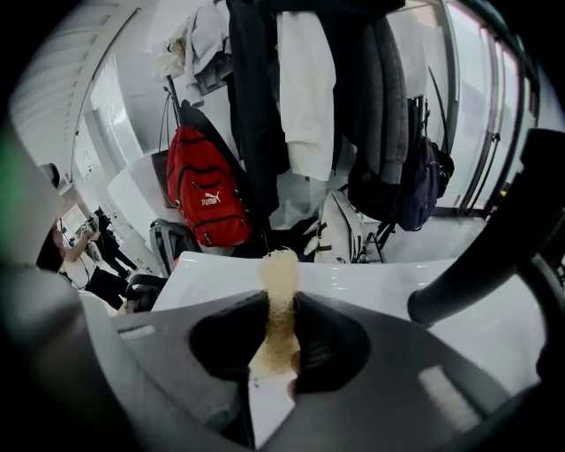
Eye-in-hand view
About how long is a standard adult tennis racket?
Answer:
A standard adult tennis racket is about 69 centimetres, or 27 inches, long.
Work out how far the red backpack at [199, 189] is from the camera's viewpoint. I need it in metres.
Answer:
0.453 m
Guess how far point [320, 260] is from the lens. I need it in metres.
Answer:
0.691 m
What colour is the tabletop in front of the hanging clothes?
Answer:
White
How far from the camera would you say point [366, 130] is in metres?
Answer:
0.295 m
Would you say the thin tan scrubbing sponge at [281, 296] or point [332, 104] is farther from the camera?
Answer:
Point [332, 104]
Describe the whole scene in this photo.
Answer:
A gripper holds a rough, pale tan object above a white surface. Behind it, jackets and other clothes hang in a row, with several backpacks hanging or resting nearby. A person is visible off to the left in a bright, white-walled room.
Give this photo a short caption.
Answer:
Gripper in front of hanging clothes and bags
